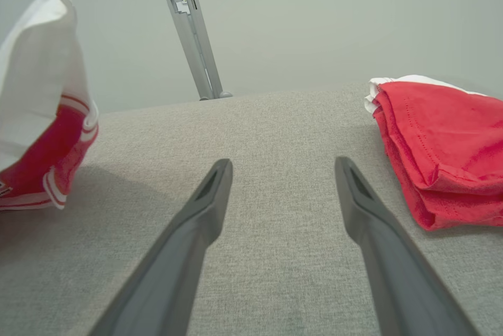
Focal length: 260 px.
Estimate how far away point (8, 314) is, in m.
0.180
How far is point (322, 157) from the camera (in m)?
0.271
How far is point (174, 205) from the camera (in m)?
0.240
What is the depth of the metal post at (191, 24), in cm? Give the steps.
Real size ≈ 7.4 cm
Edges: (177, 30), (203, 21)
Apparent size = sqrt((203 - 177)^2 + (30 - 21)^2) = 28 px
Depth = focal length * real size / apparent size = 260 * 7.4 / 28 = 68.7 cm
